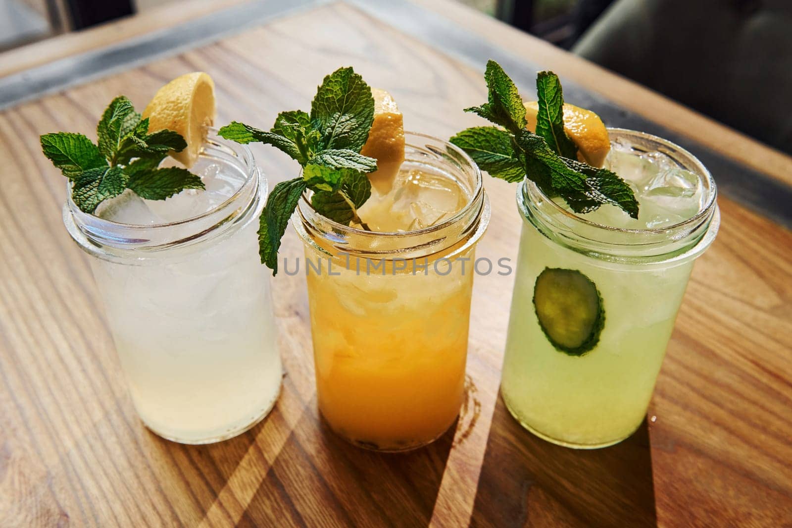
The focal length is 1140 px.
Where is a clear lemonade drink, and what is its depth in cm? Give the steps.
Pixel: (177, 259)
Endpoints: (123, 97), (219, 440)
Size in pixels = √((219 − 123)² + (440 − 97)²) = 356 px
Actual size ≈ 15.3 cm
Distance = focal length × actual size ÷ size in pixels = 1140 × 15.3 ÷ 356 = 49.0 cm
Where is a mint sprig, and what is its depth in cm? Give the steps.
Pixel: (318, 156)
Endpoints: (269, 267), (356, 74)
Size in pixels = √((356 − 269)² + (267 − 74)²) = 212 px
Actual size ≈ 8.6 cm
Distance = focal length × actual size ÷ size in pixels = 1140 × 8.6 ÷ 212 = 46.2 cm
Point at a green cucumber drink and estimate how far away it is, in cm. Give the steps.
Pixel: (590, 257)
Endpoints: (552, 73), (603, 444)
Size in pixels = √((603 − 552)² + (444 − 73)²) = 374 px
Actual size ≈ 16.0 cm
Distance = focal length × actual size ÷ size in pixels = 1140 × 16.0 ÷ 374 = 48.8 cm
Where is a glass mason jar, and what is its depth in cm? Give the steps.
Pixel: (626, 304)
Endpoints: (550, 440), (665, 140)
Size in pixels = √((665 − 550)² + (440 − 140)²) = 321 px
Actual size ≈ 13.9 cm
Distance = focal length × actual size ÷ size in pixels = 1140 × 13.9 ÷ 321 = 49.4 cm
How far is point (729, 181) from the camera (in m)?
0.671
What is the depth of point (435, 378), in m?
0.512
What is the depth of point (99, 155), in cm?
48.6
